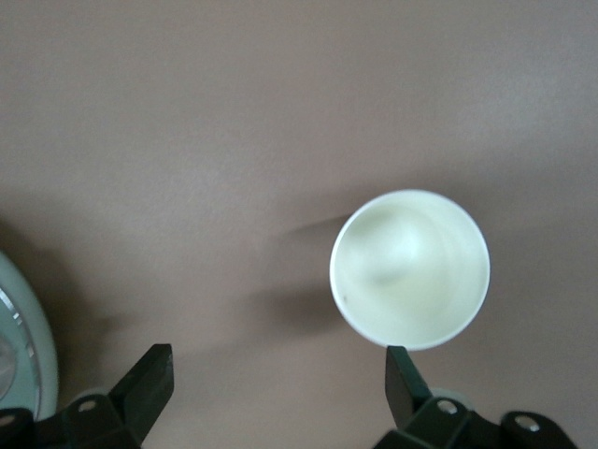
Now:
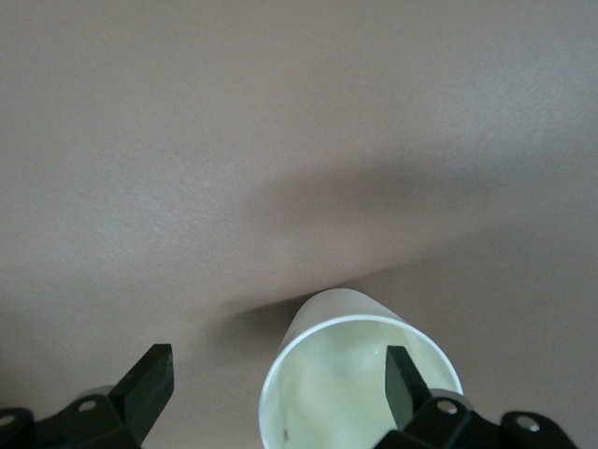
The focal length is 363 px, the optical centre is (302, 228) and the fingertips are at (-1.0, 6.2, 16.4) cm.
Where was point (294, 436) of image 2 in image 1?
[352, 298]
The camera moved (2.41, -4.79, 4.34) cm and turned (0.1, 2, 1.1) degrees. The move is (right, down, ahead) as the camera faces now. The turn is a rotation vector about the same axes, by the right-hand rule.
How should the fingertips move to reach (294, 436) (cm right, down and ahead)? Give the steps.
In image 1: (352, 298)
Lens distortion: small
With the camera's turn undone = (352, 298) rotated by (-0.1, -2, -1.1) degrees = (340, 298)
Disparity in y = 298 - 436 = -138 px
Pixels from centre = 298 - 228 = 70 px
Depth = (focal length · move down - pixels from centre · move ahead) / disparity = (363 · (-4.79) - 70 · 4.34) / (-138) = (-1738.77 - 303.8) / (-138) = -2042.57 / (-138) = 14.8 cm
Right of the camera = (x - centre x) · depth / focal length = (294 - 302) · 14.8 / 363 = -0.3 cm
Down from the camera = (y - centre y) · depth / focal length = (436 - 228) · 14.8 / 363 = 8.5 cm
From the fingertips = (right, down, depth) - fingertips = (-0.3, 8.5, 14.8) - (-1.0, 6.2, 16.4) = (0.7, 2.3, -1.6) cm
Between the fingers? no
